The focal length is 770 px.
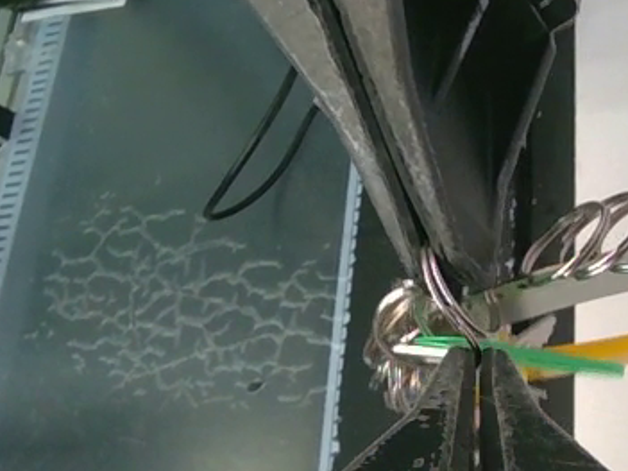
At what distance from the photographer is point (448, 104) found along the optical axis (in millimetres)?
159

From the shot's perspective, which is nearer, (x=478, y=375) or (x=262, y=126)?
(x=478, y=375)

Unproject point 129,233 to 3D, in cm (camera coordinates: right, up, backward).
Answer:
(-14.5, 0.0, -67.8)

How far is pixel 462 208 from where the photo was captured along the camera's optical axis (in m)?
0.148

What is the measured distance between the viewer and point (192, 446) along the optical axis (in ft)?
1.860

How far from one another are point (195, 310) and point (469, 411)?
516 millimetres

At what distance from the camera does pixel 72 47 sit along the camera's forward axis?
0.815 metres

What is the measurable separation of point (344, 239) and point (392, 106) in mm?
416

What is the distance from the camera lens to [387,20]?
0.494 ft

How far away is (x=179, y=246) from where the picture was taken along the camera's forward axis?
0.645 meters

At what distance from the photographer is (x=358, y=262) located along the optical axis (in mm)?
551

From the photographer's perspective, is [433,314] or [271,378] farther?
[271,378]

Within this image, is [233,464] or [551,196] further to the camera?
[233,464]

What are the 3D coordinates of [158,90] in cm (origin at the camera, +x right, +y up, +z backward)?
(-13.0, 12.6, -72.7)

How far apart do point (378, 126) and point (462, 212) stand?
0.024 metres

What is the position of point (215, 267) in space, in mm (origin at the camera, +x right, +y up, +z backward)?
(-71, -25, -617)

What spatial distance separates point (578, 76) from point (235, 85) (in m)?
0.295

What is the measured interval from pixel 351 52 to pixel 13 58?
77.5 centimetres

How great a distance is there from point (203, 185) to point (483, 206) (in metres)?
0.515

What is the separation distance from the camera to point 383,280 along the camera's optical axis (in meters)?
0.535

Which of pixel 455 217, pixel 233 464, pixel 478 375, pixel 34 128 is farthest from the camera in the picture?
pixel 34 128

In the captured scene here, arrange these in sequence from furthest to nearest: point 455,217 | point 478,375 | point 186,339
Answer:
point 186,339 → point 455,217 → point 478,375

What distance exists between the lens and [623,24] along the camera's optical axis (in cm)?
51.6
